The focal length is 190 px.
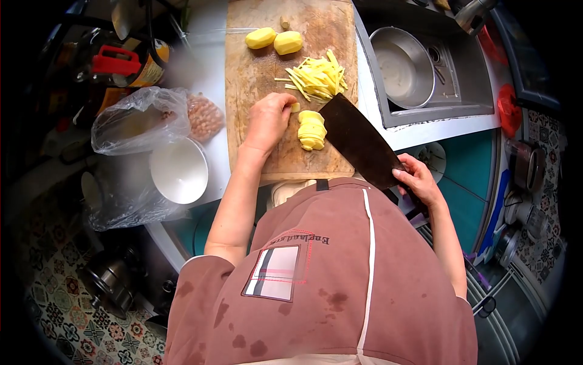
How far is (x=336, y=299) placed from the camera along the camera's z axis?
0.140m

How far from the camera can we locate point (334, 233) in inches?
7.53

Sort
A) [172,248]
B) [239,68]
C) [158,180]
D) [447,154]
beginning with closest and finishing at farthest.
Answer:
[239,68] < [158,180] < [172,248] < [447,154]

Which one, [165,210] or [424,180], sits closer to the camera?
[424,180]

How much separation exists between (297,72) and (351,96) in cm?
12.3

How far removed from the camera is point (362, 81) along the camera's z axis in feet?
1.147

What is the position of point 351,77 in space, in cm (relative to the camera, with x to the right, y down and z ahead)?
(13.5, -24.3, 32.2)

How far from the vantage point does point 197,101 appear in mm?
351

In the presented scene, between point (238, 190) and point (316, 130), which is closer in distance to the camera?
point (238, 190)

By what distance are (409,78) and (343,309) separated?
74.2 cm

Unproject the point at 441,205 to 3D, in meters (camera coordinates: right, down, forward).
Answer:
(0.299, 0.025, 0.271)

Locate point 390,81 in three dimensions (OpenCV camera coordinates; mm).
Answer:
(371, -400, 512)

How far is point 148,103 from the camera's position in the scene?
0.199 meters

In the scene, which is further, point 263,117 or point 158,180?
point 158,180

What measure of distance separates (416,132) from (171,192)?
2.057ft

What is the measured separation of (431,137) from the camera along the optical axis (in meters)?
0.399

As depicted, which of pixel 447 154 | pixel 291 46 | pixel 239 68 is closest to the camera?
pixel 291 46

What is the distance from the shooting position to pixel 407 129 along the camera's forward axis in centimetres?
39.1

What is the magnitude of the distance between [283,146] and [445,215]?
0.365 meters

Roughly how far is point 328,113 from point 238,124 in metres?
0.183

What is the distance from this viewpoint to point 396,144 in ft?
1.346

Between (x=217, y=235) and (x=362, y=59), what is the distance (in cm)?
48.5

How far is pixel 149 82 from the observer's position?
0.246 metres
